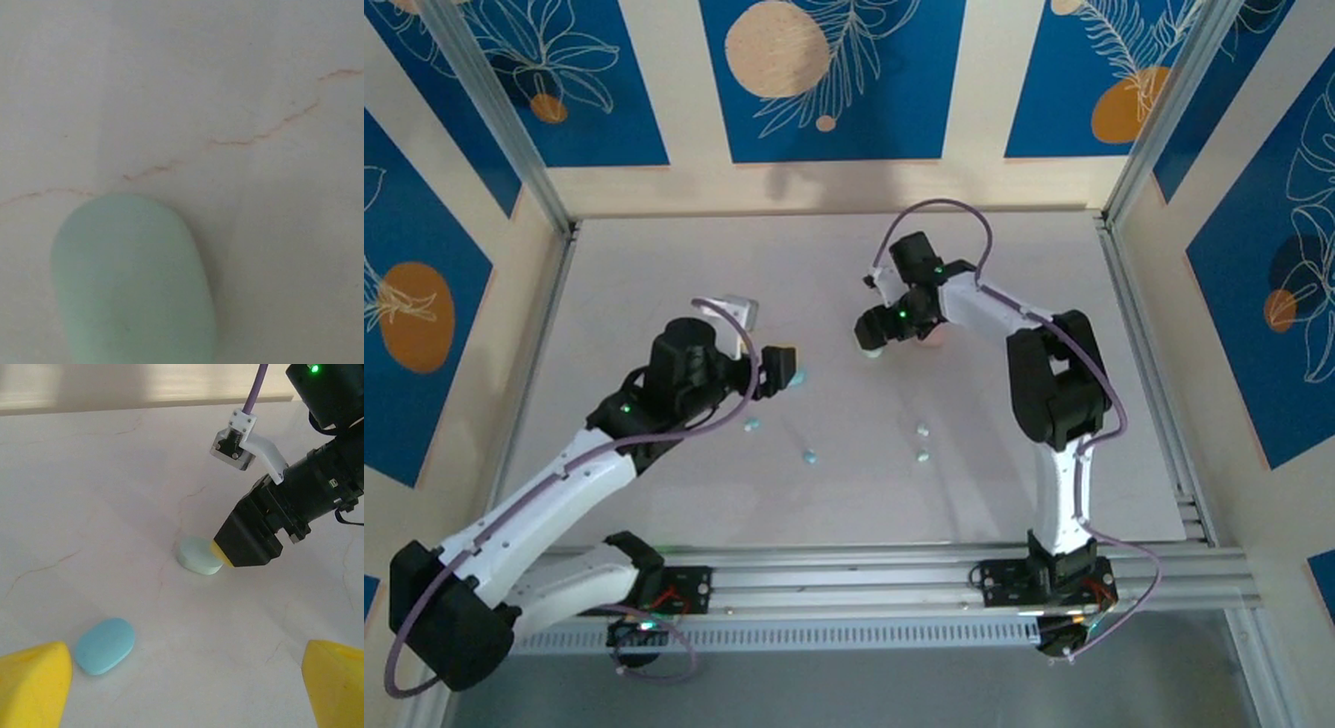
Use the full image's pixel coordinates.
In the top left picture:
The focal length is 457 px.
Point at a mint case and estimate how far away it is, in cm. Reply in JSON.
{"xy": [133, 305], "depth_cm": 11.7}
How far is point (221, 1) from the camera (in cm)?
13.2
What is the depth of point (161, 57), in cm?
13.8
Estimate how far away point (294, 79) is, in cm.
12.8
